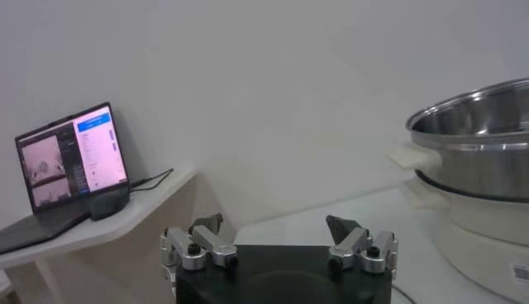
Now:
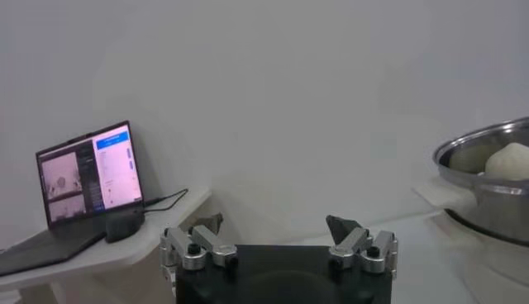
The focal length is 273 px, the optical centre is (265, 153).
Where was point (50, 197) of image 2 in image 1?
[32, 183]
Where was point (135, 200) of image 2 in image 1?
[120, 181]
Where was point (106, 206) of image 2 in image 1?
[91, 189]
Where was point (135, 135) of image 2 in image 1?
[117, 116]
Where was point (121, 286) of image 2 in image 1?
[111, 267]
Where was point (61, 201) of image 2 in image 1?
[44, 186]
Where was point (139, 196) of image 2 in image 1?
[124, 177]
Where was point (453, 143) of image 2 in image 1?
[426, 111]
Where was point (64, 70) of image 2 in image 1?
[39, 51]
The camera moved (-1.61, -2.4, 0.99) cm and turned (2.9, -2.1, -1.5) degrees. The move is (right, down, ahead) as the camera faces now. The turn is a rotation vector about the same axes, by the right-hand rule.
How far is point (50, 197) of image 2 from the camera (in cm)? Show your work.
Match in image 1: (32, 183)
Lens distortion: small
Without the rotation = (32, 183) rotated by (-2.9, 2.1, 1.5) degrees = (47, 190)
Parallax in y = 190 - 197 = -7 px, too small to triangulate
Depth ≈ 82.9 cm
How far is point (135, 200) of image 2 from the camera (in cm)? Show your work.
Match in image 1: (120, 181)
Lens distortion: small
Without the rotation = (120, 181) rotated by (-2.9, 2.1, 1.5) degrees = (131, 191)
Parallax in y = 191 - 200 = -9 px, too small to triangulate
Depth ≈ 75.1 cm
